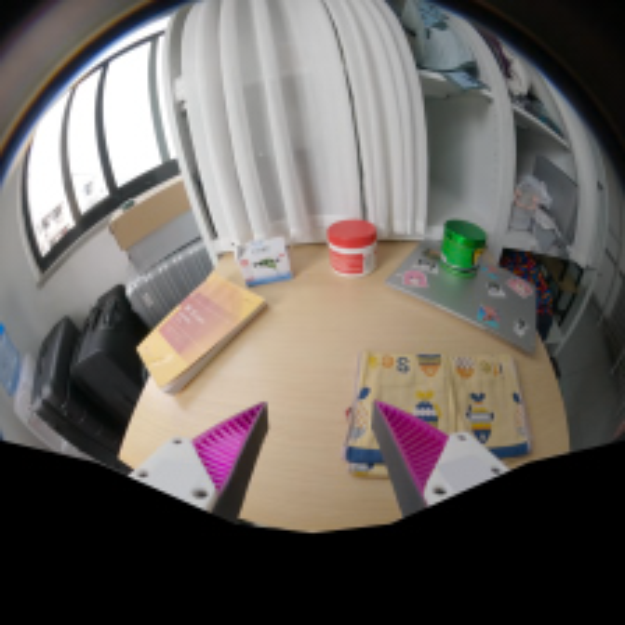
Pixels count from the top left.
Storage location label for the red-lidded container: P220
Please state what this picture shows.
The picture shows a gripper with two magenta-lined fingers above a light wooden table that holds a book, a small box, two containers, a laptop covered in stickers and a folded patterned cloth.

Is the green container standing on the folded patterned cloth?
No, it is not.

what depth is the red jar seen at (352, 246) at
431 mm

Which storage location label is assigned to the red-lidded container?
The assigned storage location label is P220.

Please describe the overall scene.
A light wooden table stands in a room in front of white curtains, with several everyday items arranged on its surface. A window and dark luggage are visible on the left, while open white shelves holding fabric and other belongings are on the right. The two fingers of a gripper extend into view from the bottom.

